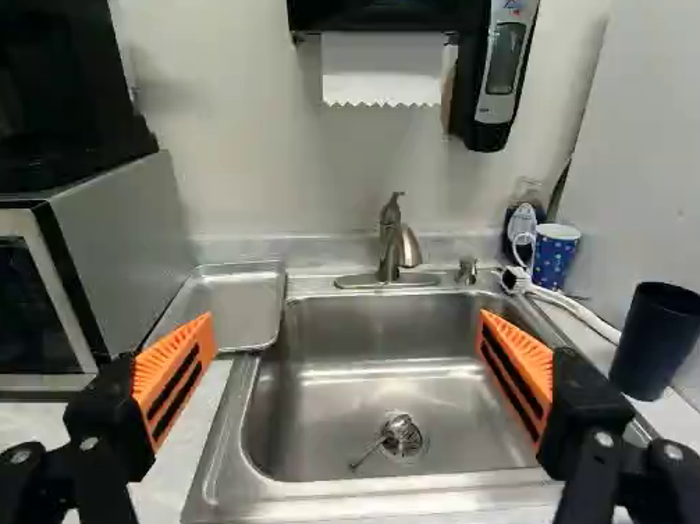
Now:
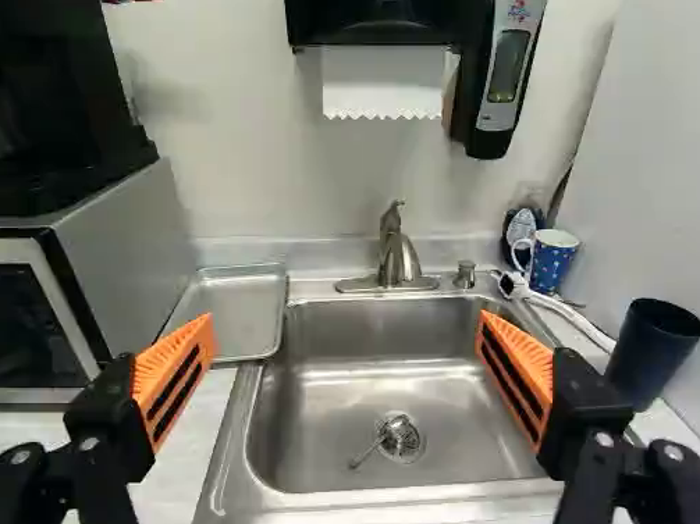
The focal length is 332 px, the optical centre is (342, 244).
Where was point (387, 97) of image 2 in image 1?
[386, 85]
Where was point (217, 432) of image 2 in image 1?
[212, 423]
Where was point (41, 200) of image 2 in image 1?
[39, 177]
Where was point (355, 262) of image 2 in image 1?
[355, 258]
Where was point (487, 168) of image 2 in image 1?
[486, 163]
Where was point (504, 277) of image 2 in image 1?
[506, 272]
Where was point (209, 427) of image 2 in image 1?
[204, 417]
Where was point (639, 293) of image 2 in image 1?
[644, 279]
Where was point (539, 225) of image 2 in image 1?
[540, 220]
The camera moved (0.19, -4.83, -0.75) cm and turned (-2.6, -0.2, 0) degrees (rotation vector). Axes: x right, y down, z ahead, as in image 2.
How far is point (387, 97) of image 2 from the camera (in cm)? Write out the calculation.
In image 1: (386, 85)
Lens distortion: small
Without the rotation = (386, 85) rotated by (2.6, 0.2, 0) degrees = (388, 66)
Parallax in y = 66 - 97 = -31 px
Pixels from centre = 66 - 244 = -178 px
Depth = (focal length · move down - pixels from centre · move ahead) / parallax = (332 · (-4.83) - (-178) · (-0.75)) / (-31) = (-1603.56 - 133.5) / (-31) = -1737.06 / (-31) = 56.0 cm
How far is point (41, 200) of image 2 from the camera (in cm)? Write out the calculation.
In image 1: (39, 177)
Lens distortion: small
Without the rotation = (39, 177) rotated by (2.6, 0.2, 0) degrees = (38, 161)
Parallax in y = 161 - 200 = -39 px
Pixels from centre = 161 - 244 = -83 px
Depth = (focal length · move down - pixels from centre · move ahead) / parallax = (332 · (-4.83) - (-83) · (-0.75)) / (-39) = (-1603.56 - 62.25) / (-39) = -1665.81 / (-39) = 42.7 cm
